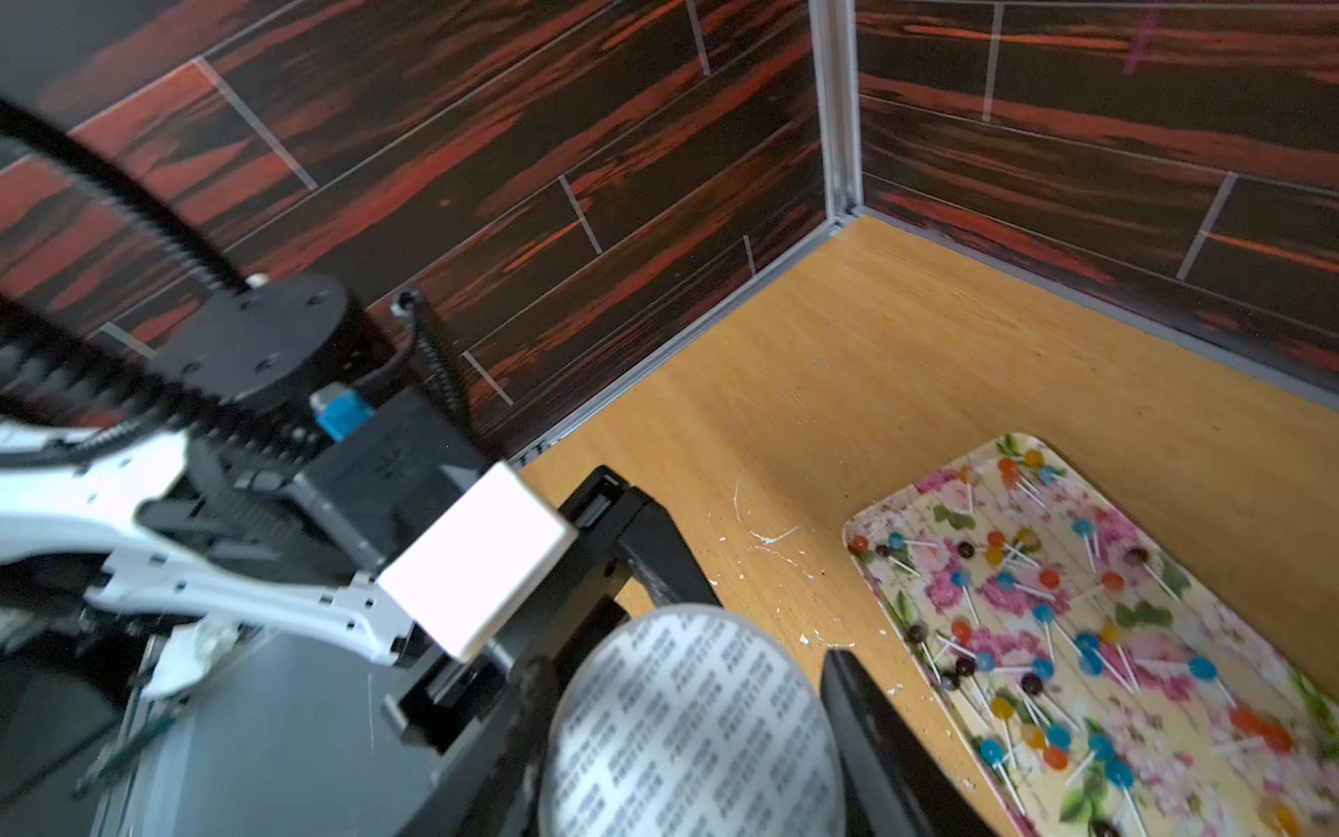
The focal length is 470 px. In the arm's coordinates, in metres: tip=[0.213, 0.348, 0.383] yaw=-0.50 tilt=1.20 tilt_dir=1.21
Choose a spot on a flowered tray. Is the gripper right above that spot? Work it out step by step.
Flowered tray: at (1174, 713)
Spot straight below the gripper: (681, 681)
Offset right in the image ≈ 0.245 m
Offset up in the image ≈ 0.046 m, after correcting for the viewing angle (in raw pixels, the point is below the landing spot)
Image right, in the arm's axes = (cos(yaw), sin(yaw)) = (cos(-0.50), sin(-0.50)) = (0.878, -0.479)
Image up, in the arm's axes = (-sin(yaw), cos(yaw)) = (0.479, 0.878)
Move = offset right · image right + offset up · image up = 0.245 · (0.878, -0.479) + 0.046 · (0.479, 0.878) = (0.237, -0.077) m
New position = tip + move = (0.213, 0.348) + (0.237, -0.077) = (0.450, 0.271) m
Distance to move = √(0.237² + (-0.077)²) = 0.249 m
Lined up (within 0.02 m)? 0.249 ≥ 0.02, so no
